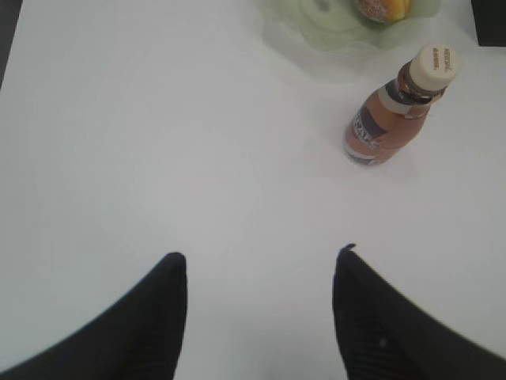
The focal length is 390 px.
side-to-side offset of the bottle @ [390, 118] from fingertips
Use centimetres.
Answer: Centering the tool tip on the bottle @ [390, 118] calls for a sideways translation of 11.5 cm to the right.
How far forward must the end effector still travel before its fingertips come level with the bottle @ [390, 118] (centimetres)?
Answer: The along-axis distance from the fingertips to the bottle @ [390, 118] works out to 23.3 cm.
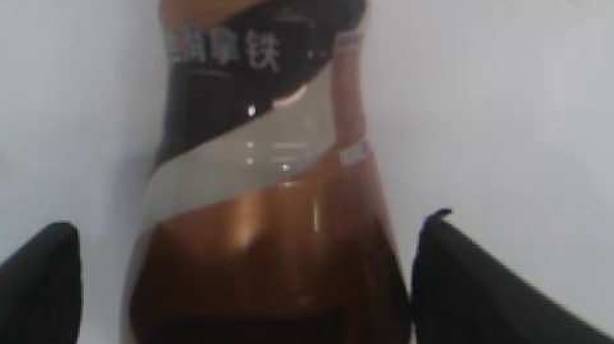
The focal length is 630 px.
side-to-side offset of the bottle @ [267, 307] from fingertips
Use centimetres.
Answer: Centering the tool tip on the bottle @ [267, 307] calls for a sideways translation of 0.3 cm to the right.
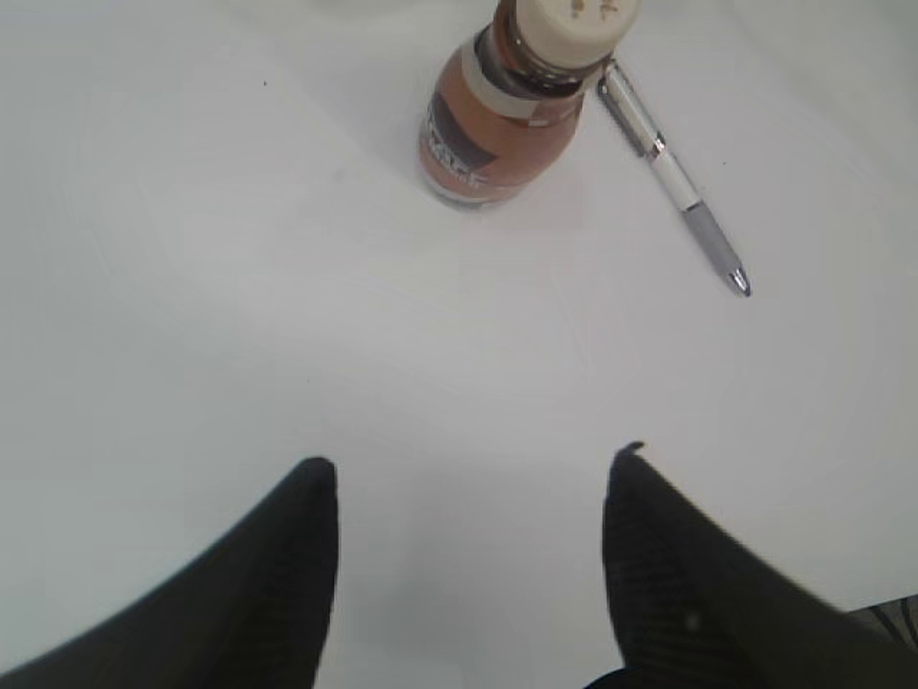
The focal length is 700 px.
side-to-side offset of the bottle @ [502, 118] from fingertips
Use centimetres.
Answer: Centering the tool tip on the bottle @ [502, 118] calls for a sideways translation of 1.1 cm to the right.
